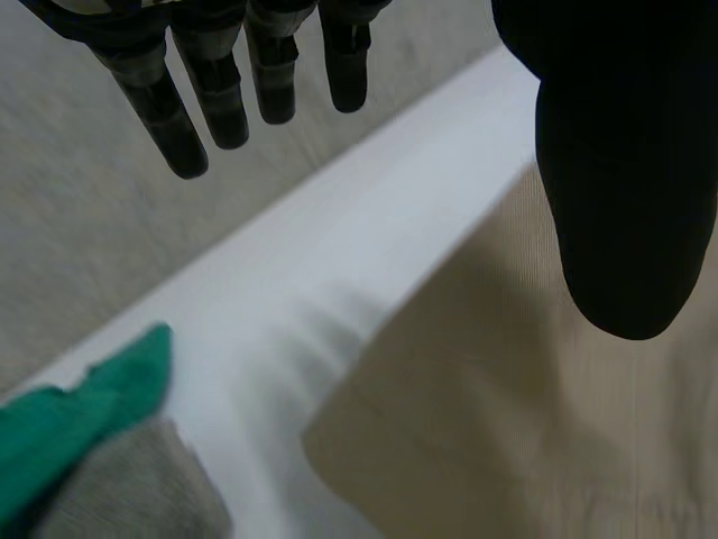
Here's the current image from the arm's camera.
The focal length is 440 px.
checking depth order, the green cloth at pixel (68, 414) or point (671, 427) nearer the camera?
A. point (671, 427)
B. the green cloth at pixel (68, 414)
A. point (671, 427)

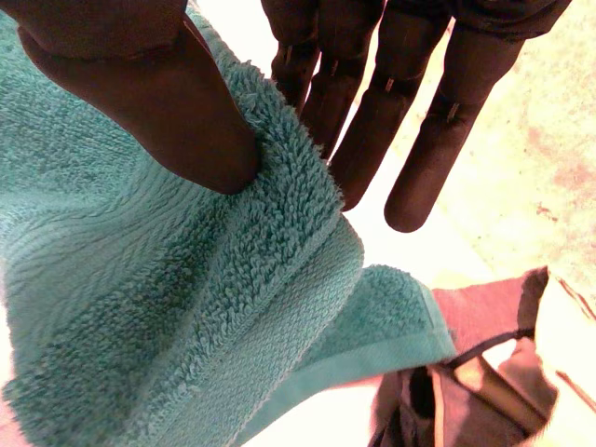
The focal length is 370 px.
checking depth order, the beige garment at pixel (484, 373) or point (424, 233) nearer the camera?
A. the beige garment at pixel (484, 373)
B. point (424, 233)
A. the beige garment at pixel (484, 373)

